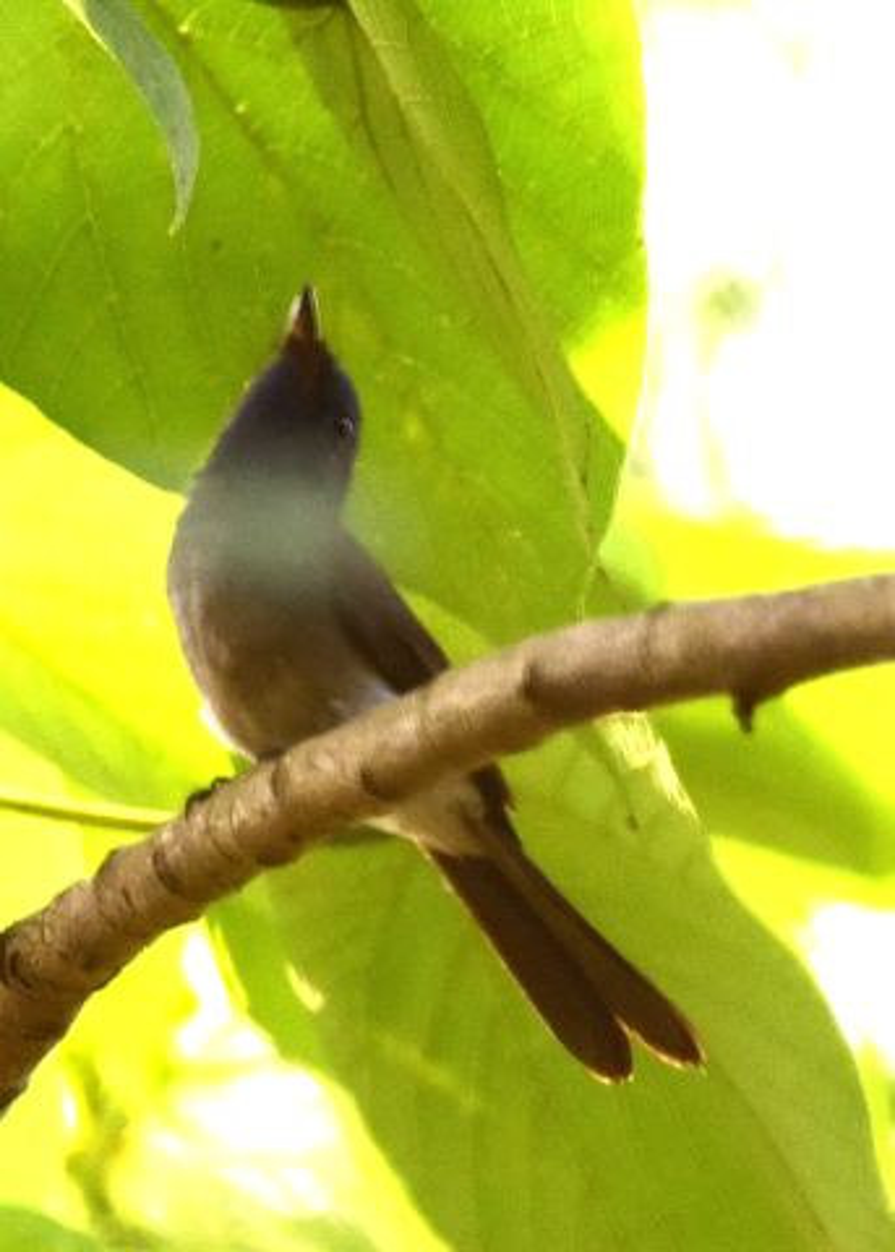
Q: How wide do my fingers need to spread to hold the bird at (356,655)? Answer in a sentence.
A: The bird at (356,655) measures 0.038m across.
Q: Work out how far the bird at (356,655) is from the camera's viewpoint. Answer in a sentence.
A: The range from the camera to the bird at (356,655) is 0.635m.
